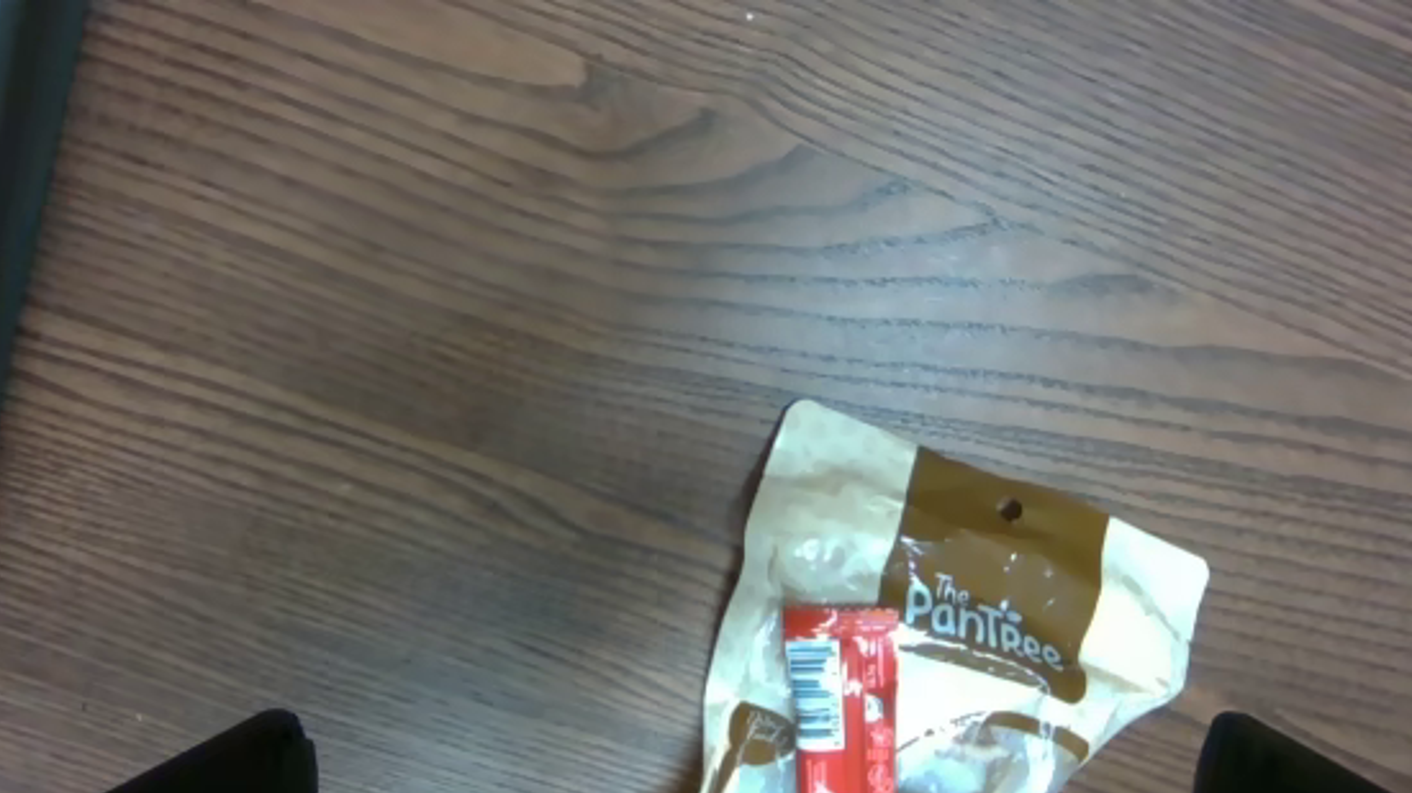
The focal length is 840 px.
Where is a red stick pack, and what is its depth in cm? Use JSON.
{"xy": [843, 755], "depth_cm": 24.5}
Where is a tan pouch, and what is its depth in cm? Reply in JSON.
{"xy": [1012, 604], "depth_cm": 25.6}
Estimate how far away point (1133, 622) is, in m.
0.265
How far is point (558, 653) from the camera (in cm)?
27.3
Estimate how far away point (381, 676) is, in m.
0.271
